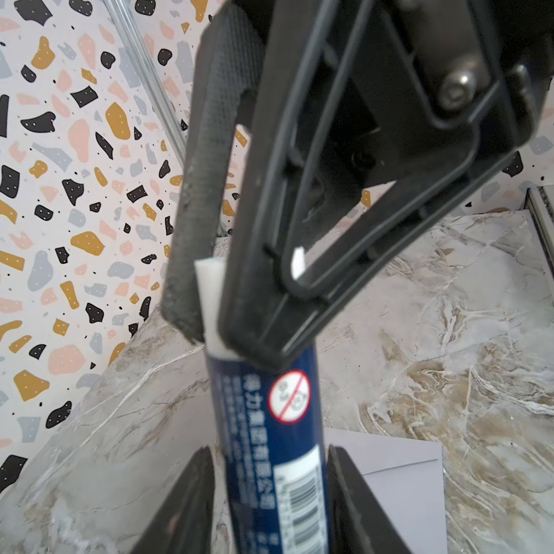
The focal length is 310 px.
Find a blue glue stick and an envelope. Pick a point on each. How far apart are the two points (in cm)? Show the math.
Blue glue stick: pixel (267, 410), depth ≈ 6.3 cm
Envelope: pixel (397, 464), depth ≈ 32.8 cm
Offset across the image ≈ 19.9 cm
Depth offset = 32.8 - 6.3 = 26.5 cm
Straight-line distance = √(offset across the image² + depth offset²) = √(19.9² + 26.5²) = 33.1 cm
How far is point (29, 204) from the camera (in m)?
0.51
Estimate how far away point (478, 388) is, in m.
0.36
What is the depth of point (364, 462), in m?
0.34
